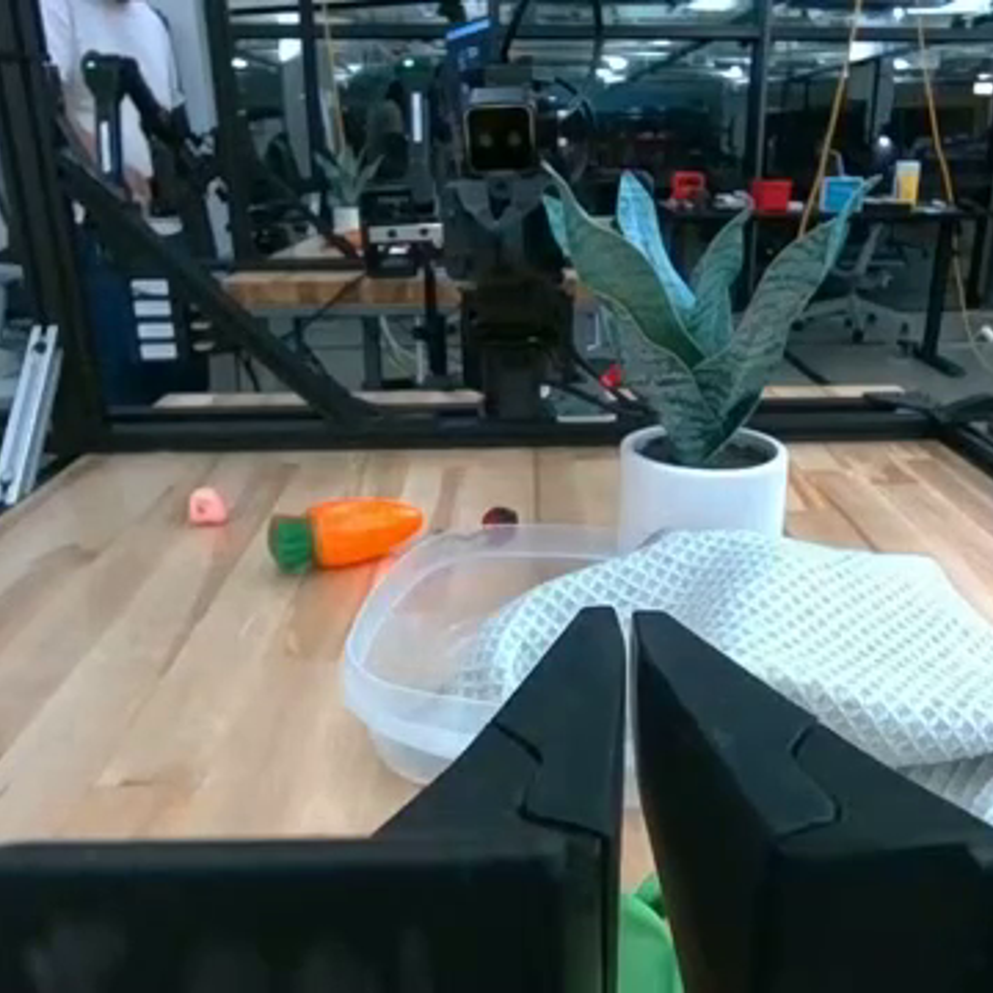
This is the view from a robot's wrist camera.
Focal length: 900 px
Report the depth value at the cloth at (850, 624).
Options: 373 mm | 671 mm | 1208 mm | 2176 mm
373 mm

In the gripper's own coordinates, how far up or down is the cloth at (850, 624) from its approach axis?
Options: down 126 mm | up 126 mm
down 126 mm

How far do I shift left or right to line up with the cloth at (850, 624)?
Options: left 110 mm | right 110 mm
right 110 mm

